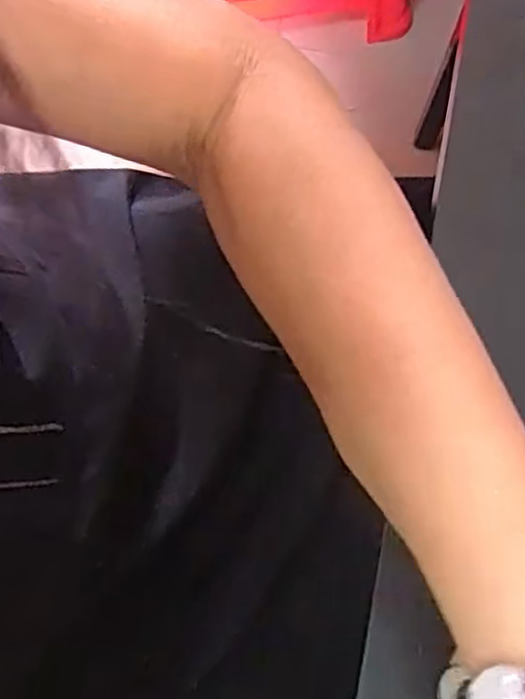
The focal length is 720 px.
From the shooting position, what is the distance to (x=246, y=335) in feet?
1.53

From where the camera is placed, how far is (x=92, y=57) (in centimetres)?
20.6

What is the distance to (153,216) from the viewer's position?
51.3 centimetres

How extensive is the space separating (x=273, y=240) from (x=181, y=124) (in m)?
0.05

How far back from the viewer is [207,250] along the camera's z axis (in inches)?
19.39

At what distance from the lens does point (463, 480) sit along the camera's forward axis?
0.588 ft

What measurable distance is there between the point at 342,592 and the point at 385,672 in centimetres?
4.3

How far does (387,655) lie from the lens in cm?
41.4

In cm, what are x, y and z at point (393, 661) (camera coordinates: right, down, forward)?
(7.0, 15.3, 41.1)

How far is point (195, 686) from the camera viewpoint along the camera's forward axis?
456mm

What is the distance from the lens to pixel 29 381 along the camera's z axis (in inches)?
13.22

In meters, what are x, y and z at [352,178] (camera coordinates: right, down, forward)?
(0.027, -0.053, 0.207)

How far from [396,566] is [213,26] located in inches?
12.44

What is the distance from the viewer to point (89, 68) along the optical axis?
0.682 ft

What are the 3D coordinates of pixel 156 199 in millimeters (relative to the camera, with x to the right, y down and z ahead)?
(-80, -120, 538)
